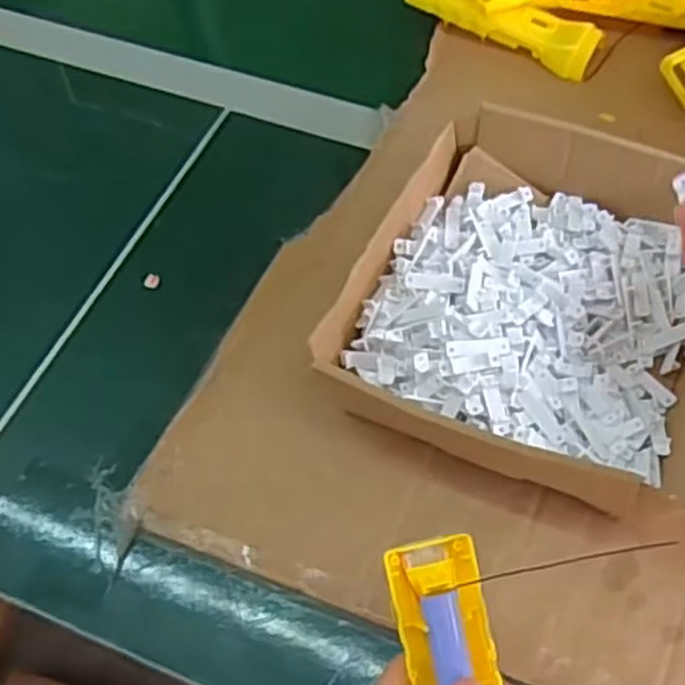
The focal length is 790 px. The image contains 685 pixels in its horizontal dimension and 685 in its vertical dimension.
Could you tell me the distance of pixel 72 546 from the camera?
47.1cm

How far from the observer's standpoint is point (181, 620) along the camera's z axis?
44.2 centimetres

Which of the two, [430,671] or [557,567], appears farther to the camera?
[557,567]

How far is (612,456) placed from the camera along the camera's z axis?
429 mm

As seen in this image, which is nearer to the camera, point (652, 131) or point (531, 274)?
point (531, 274)

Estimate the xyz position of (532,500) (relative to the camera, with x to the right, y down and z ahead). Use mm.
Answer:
(112, 94, 445)

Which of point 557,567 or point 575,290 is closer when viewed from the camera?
point 557,567

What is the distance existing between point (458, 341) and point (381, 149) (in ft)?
0.708

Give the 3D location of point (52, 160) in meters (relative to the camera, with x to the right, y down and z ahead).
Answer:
(-0.226, -0.138, 0.678)

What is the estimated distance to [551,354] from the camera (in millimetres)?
469

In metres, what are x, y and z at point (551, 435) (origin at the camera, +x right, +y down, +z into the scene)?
(0.119, 0.054, 0.434)

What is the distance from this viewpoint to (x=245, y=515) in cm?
47.2

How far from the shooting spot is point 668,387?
46.6 centimetres

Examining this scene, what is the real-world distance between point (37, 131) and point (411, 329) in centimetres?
39.4

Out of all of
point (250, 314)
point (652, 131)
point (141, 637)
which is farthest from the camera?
point (652, 131)

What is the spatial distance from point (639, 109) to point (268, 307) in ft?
1.078

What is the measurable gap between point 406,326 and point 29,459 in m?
0.247

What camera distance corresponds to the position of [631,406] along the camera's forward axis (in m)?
0.451

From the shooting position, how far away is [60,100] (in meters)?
0.705

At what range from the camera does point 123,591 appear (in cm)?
45.6

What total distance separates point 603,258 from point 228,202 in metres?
0.277

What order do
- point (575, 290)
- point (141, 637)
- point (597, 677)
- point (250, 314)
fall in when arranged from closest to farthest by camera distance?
1. point (597, 677)
2. point (141, 637)
3. point (575, 290)
4. point (250, 314)

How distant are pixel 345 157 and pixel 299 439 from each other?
0.238 metres
